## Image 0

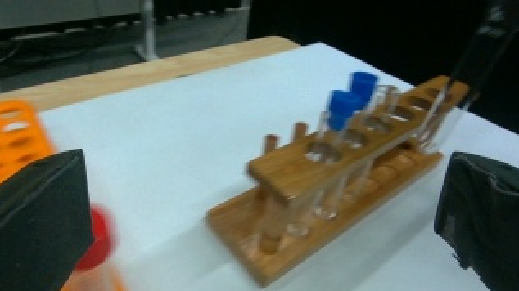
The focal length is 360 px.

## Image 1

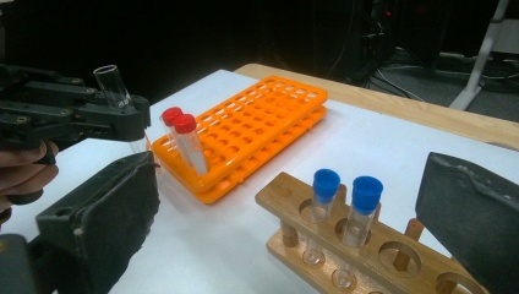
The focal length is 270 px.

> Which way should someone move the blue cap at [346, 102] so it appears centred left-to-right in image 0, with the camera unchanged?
left
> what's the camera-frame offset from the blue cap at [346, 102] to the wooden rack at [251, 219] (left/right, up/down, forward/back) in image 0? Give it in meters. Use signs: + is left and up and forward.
+0.05, -0.08, +0.07
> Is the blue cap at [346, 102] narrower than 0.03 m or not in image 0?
yes
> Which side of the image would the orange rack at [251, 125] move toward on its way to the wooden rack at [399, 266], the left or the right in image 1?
right
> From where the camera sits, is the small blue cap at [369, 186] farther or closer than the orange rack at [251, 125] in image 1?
closer
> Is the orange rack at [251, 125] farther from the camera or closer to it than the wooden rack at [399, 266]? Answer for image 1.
farther
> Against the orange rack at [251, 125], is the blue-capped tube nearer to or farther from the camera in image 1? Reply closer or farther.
closer
